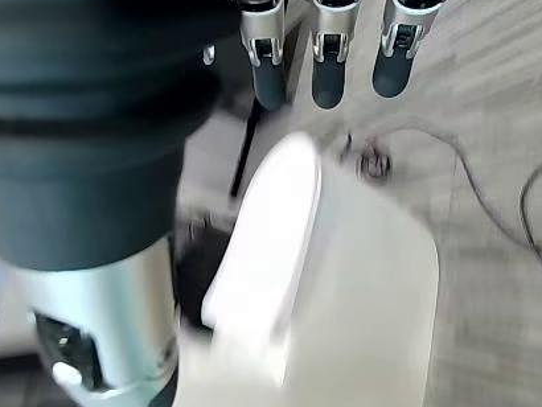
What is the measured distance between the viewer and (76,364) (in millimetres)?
79

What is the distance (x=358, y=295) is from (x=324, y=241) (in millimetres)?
122

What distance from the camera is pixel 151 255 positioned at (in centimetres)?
7.6

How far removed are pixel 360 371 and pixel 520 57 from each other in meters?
0.755

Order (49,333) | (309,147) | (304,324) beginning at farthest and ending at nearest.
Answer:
(309,147), (304,324), (49,333)

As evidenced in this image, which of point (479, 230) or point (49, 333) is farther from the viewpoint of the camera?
point (479, 230)

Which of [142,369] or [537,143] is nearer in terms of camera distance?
[142,369]

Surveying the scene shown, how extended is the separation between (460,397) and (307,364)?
33.9cm

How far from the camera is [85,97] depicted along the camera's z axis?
0.181 ft

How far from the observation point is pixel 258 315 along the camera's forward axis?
30.68 inches

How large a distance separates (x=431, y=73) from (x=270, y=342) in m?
0.880

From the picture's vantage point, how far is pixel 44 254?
6.7 centimetres

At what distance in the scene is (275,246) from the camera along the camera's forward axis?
824mm

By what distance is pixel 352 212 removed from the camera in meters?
0.774

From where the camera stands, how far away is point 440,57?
113.8 cm

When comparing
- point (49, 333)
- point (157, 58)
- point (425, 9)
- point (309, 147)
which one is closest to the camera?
point (157, 58)

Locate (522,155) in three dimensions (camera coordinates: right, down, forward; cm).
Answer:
(51.1, -9.8, 82.2)

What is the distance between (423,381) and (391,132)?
0.710 metres

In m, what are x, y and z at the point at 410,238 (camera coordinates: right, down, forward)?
(0.283, 0.071, 0.833)

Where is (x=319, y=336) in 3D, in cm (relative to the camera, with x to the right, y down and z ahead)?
(8.2, 22.5, 70.9)

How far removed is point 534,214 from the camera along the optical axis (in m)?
0.767

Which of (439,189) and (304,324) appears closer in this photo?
(304,324)

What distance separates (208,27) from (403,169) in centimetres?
113.7
